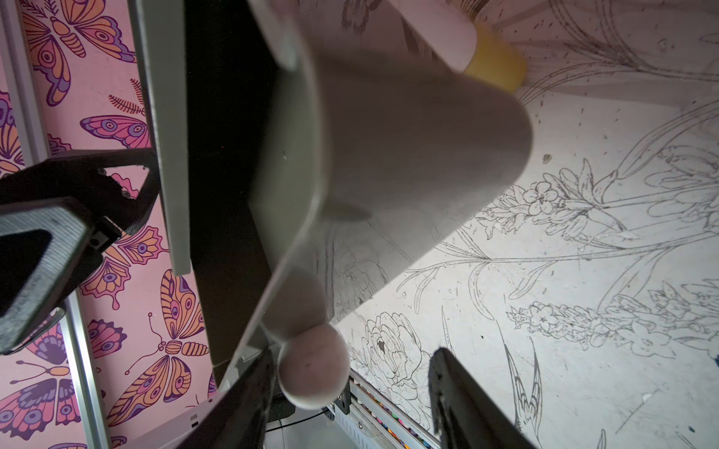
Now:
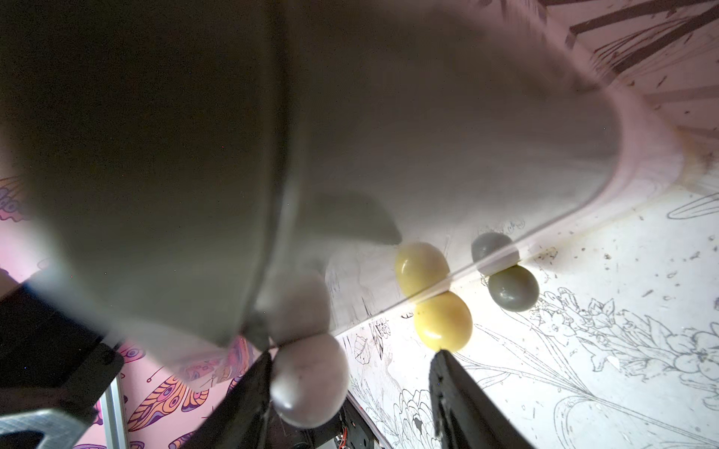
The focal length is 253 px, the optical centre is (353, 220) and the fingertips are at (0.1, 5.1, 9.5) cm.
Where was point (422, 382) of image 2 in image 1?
[381, 306]
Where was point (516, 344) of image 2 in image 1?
[441, 241]
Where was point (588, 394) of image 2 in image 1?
[486, 259]
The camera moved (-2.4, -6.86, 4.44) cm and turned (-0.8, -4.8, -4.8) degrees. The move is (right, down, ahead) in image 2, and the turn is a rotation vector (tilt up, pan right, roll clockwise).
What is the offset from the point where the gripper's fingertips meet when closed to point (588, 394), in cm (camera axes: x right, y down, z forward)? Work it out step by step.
In image 1: (486, 259)
Lens distortion: small
With the camera's turn undone = (486, 259) rotated by (0.8, 4.8, 4.8) degrees = (510, 270)
Disparity in y = 270 - 394 = -124 px
Pixels from centre = 270 - 220 = 50 px
Depth = (focal length * move down - pixels from centre * move ahead) / disparity = (253 * (-6.86) - 50 * 4.44) / (-124) = (-1735.58 - 222) / (-124) = -1957.58 / (-124) = 15.8 cm
Right of the camera ~ 14.7 cm
Down from the camera ~ 10.2 cm
From the fingertips = (right, down, depth) - fingertips = (14.7, 10.2, 15.8) - (0.1, 5.1, 9.5) = (14.6, 5.1, 6.3) cm
Between the fingers? no
